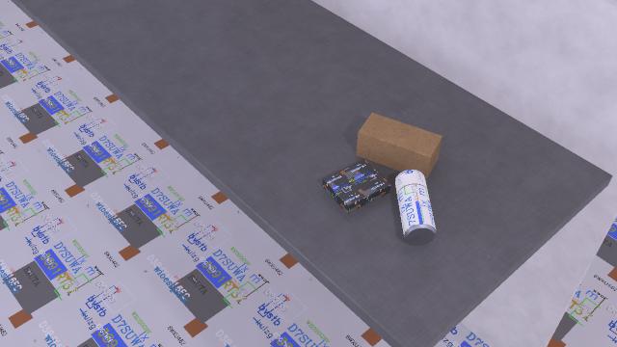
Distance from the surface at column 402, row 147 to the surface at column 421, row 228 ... 18.0 centimetres
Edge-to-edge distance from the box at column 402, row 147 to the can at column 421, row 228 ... 2.3 centimetres
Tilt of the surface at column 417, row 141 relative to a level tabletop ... 0°
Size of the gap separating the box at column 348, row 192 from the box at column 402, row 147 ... 2.2 centimetres
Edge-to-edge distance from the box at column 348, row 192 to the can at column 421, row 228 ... 0.8 centimetres
